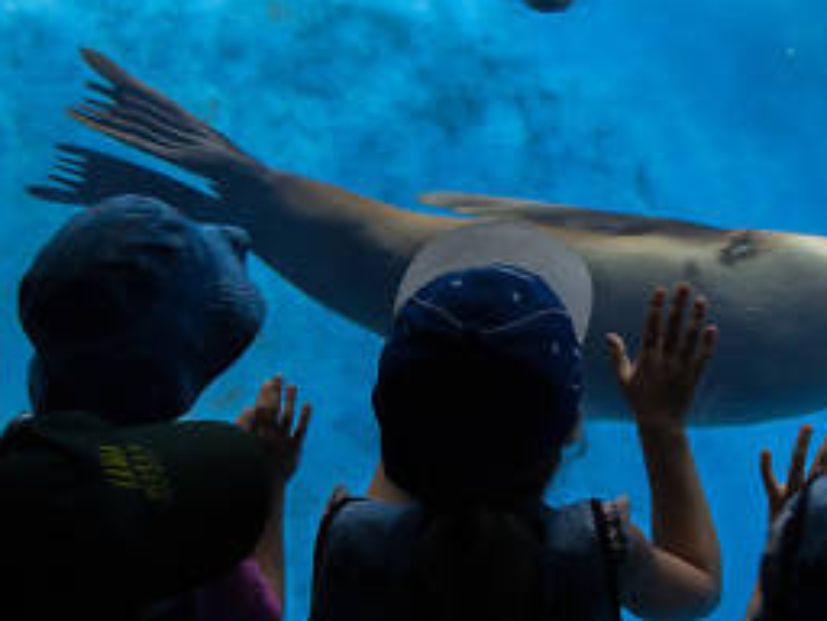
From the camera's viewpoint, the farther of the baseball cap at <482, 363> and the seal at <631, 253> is the seal.
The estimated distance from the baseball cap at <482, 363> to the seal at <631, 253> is 163 cm.
